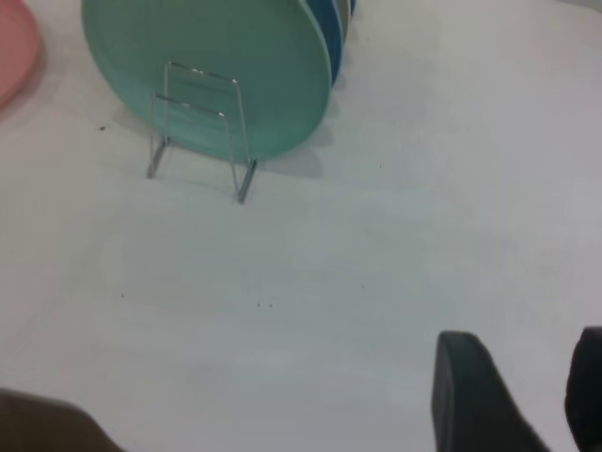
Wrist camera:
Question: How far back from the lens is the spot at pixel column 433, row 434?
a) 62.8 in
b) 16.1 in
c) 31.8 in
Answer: b

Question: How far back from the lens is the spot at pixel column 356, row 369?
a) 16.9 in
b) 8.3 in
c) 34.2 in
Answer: a

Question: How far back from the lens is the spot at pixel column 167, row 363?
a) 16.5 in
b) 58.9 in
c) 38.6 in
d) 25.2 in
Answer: a

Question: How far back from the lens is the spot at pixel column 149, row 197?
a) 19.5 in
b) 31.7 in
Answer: a

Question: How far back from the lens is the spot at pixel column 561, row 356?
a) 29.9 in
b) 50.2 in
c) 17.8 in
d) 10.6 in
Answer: c

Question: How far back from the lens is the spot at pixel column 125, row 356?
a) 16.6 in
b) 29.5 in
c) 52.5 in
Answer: a

